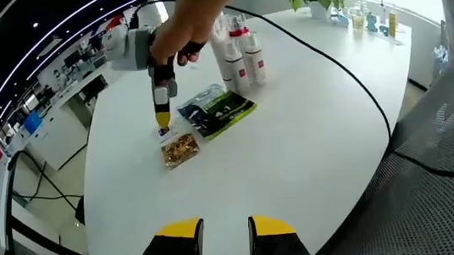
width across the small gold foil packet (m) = 0.06
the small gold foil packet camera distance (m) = 0.30
